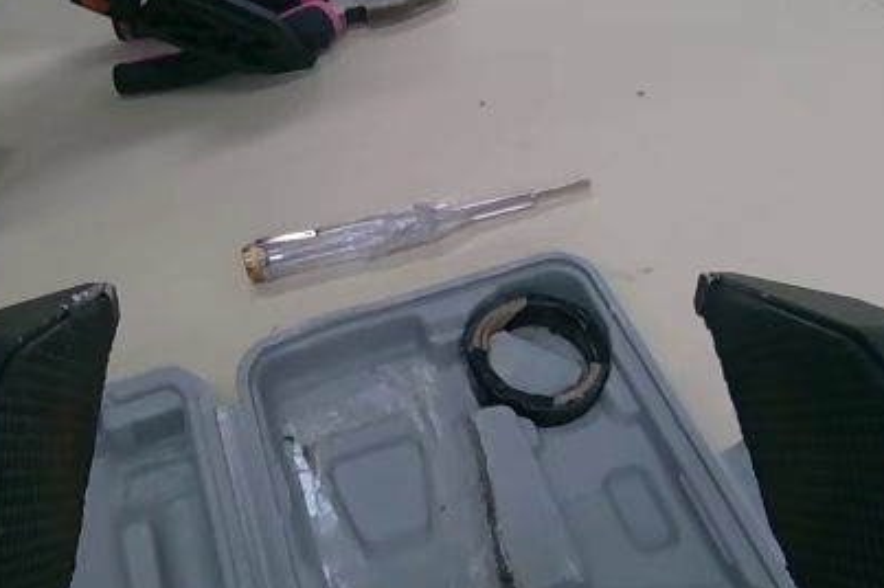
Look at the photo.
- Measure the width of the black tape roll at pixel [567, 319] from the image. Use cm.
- 4.4 centimetres.
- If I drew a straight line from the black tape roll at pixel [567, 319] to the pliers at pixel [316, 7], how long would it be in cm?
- 18.4 centimetres.
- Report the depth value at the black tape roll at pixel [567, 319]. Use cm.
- 27.4 centimetres.
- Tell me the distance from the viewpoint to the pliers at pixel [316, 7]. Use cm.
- 38.1 centimetres.
